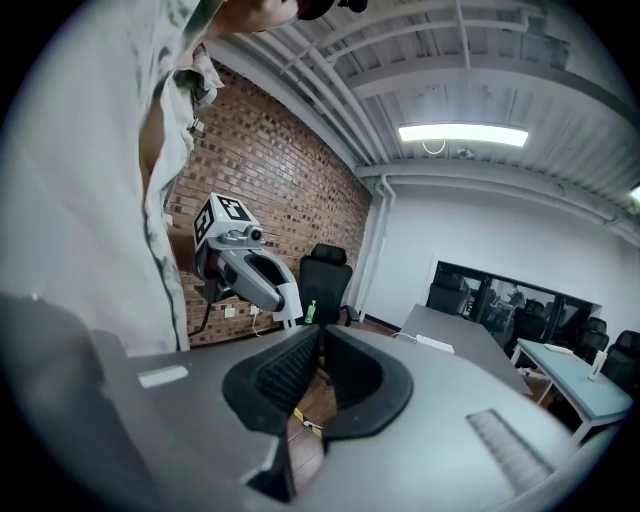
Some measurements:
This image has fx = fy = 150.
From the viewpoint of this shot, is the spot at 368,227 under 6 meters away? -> Yes
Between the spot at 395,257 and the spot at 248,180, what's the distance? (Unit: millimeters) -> 2216 millimeters
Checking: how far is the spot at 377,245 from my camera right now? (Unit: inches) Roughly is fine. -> 91 inches
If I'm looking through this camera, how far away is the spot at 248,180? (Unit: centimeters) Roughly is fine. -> 101 centimeters
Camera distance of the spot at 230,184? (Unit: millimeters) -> 917 millimeters
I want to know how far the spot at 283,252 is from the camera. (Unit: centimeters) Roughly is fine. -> 141 centimeters
